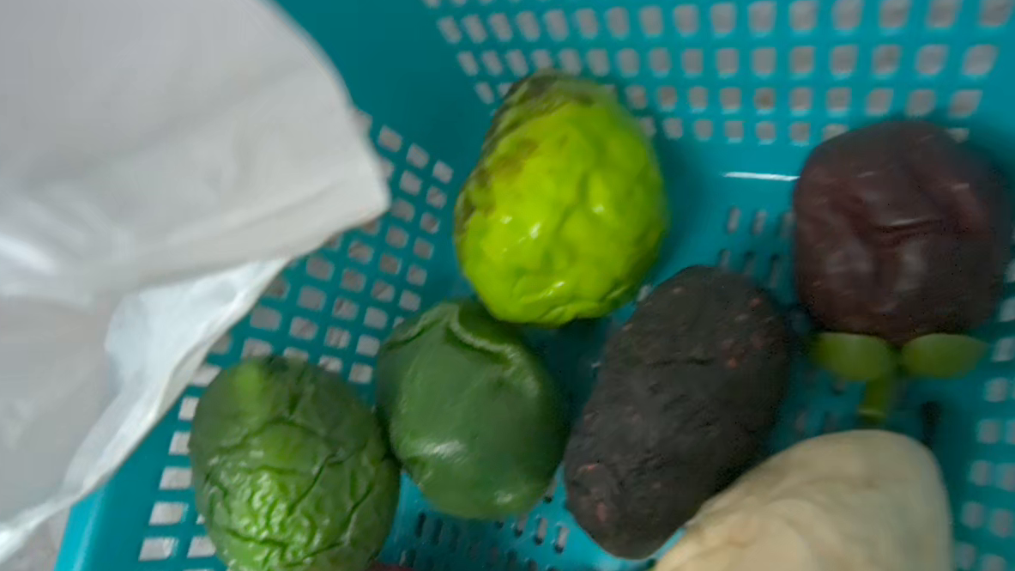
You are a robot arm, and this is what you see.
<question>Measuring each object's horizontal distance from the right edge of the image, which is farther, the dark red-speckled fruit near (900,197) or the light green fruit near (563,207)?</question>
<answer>the light green fruit</answer>
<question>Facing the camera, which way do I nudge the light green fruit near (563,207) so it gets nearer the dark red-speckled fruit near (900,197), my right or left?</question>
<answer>left</answer>
